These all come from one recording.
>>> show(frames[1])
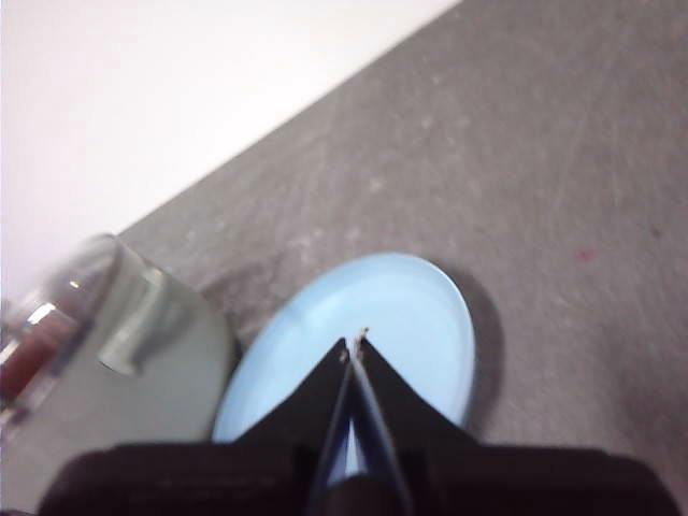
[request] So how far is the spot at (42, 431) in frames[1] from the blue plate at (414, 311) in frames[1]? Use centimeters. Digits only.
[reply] 23.4
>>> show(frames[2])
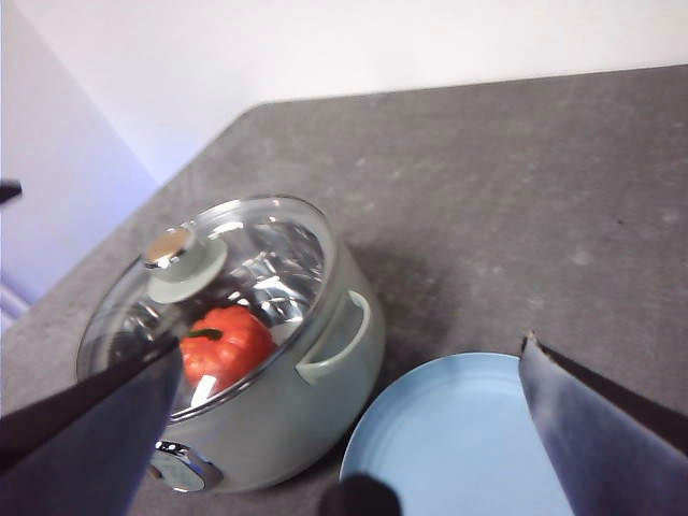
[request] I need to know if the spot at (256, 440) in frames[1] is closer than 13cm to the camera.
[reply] yes
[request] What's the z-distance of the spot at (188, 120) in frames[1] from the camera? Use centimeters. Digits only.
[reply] 81.6
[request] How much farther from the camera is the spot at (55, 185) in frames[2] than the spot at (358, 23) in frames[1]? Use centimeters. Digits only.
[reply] 73.3
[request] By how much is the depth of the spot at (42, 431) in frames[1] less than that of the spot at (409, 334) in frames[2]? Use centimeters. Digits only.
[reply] 18.3
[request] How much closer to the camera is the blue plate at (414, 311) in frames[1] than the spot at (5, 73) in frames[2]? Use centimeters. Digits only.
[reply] 91.2
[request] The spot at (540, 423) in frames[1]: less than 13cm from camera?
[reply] no
